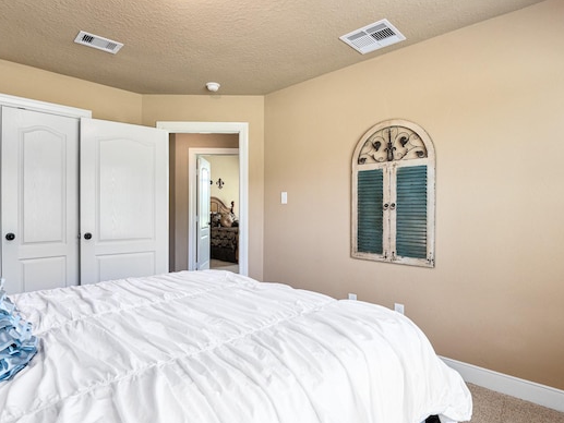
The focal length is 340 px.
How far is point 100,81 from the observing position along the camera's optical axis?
3.26m

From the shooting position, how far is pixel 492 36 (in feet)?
7.49

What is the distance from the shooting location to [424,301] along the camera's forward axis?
2590 millimetres

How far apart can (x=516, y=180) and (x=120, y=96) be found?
355cm

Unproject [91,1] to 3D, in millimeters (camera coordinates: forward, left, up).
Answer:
(1974, 1129, 1239)

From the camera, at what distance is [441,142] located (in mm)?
2501

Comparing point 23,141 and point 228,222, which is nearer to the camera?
point 23,141

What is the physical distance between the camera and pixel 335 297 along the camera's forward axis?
123 inches

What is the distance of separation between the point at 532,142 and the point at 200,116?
9.53ft

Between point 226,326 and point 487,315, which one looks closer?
point 226,326

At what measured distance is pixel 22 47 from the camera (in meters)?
2.53

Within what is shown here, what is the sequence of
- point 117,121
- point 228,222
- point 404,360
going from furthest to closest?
point 228,222 → point 117,121 → point 404,360

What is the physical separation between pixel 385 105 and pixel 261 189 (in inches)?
61.4

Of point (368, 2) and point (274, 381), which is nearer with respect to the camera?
point (274, 381)

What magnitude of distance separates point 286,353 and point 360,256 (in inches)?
79.7

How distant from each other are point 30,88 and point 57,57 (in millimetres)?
454

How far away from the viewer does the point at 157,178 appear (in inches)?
134

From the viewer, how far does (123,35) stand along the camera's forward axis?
7.77 ft

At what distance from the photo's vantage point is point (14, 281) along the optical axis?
262 cm

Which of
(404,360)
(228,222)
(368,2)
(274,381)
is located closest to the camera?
(274,381)

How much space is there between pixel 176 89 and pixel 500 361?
3543mm

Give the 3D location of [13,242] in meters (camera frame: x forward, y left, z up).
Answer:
(2.62, 2.11, -0.24)

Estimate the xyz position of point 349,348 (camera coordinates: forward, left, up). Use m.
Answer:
(1.09, -0.21, -0.43)
